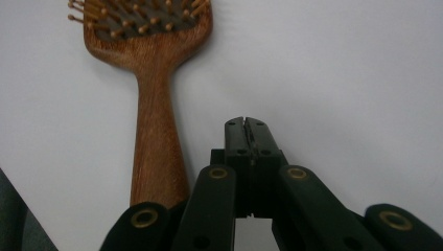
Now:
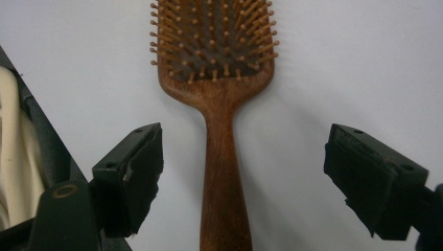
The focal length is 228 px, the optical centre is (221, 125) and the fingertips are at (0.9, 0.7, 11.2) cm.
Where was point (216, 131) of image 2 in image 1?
[148, 88]
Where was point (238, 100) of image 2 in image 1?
[173, 56]
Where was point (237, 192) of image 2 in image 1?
[172, 152]
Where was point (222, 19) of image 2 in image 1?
out of view
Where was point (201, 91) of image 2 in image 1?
[131, 49]
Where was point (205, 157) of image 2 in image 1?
[136, 118]
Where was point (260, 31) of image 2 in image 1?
out of view
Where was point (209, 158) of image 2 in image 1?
[140, 118]
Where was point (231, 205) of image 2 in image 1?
[165, 166]
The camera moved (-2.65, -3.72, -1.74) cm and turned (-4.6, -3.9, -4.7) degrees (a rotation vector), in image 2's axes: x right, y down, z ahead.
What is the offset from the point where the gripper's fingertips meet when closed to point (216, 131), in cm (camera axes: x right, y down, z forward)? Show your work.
In image 1: (148, 88)
Lens distortion: small
Without the rotation = (148, 88) rotated by (4.6, 3.9, 4.7) degrees = (168, 65)
Disparity in y = 65 - 131 = -66 px
Pixels from centre = 65 - 125 = -60 px
Depth = (focal length * move down - pixels from centre * move ahead) / disparity = (228 * (-3.72) - (-60) * (-1.74)) / (-66) = (-848.16 - 104.4) / (-66) = -952.56 / (-66) = 14.4 cm
Right of the camera = (x - centre x) * depth / focal length = (216 - 221) * 14.4 / 228 = -0.3 cm
Down from the camera = (y - centre y) * depth / focal length = (131 - 125) * 14.4 / 228 = 0.4 cm
Offset = (right, down, depth) - fingertips = (-0.3, 0.4, 14.4) - (0.9, 0.7, 11.2) = (-1.2, -0.3, 3.2) cm
If I closed now, would that point be between the fingertips? no
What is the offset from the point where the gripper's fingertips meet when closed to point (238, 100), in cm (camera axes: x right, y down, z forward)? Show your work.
In image 1: (173, 56)
Lens distortion: small
Without the rotation = (173, 56) rotated by (4.6, 3.9, 4.7) degrees = (194, 33)
Disparity in y = 33 - 100 = -67 px
Pixels from centre = 33 - 125 = -92 px
Depth = (focal length * move down - pixels from centre * move ahead) / disparity = (228 * (-3.72) - (-92) * (-1.74)) / (-67) = (-848.16 - 160.08) / (-67) = -1008.24 / (-67) = 15.0 cm
Right of the camera = (x - centre x) * depth / focal length = (238 - 221) * 15.0 / 228 = 1.1 cm
Down from the camera = (y - centre y) * depth / focal length = (100 - 125) * 15.0 / 228 = -1.6 cm
Offset = (right, down, depth) - fingertips = (1.1, -1.6, 15.0) - (0.9, 0.7, 11.2) = (0.2, -2.3, 3.8) cm
If I closed now, would that point be between the fingertips? no
